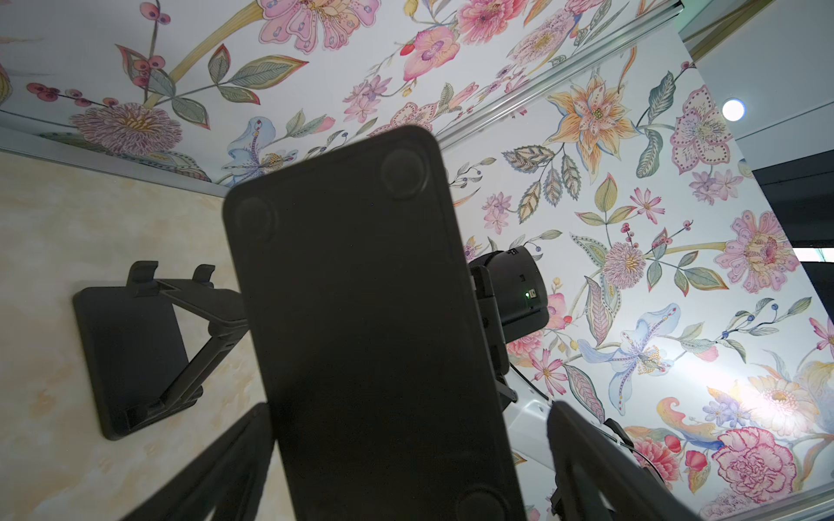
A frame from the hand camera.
- Distance from the jaw tips to the black stand at pixel x=146, y=380 along the approach axis?
- 11.4 cm
- In this wrist-cam shot, is the black stand at pixel x=146, y=380 on the left or the right side of the fingers?
- left
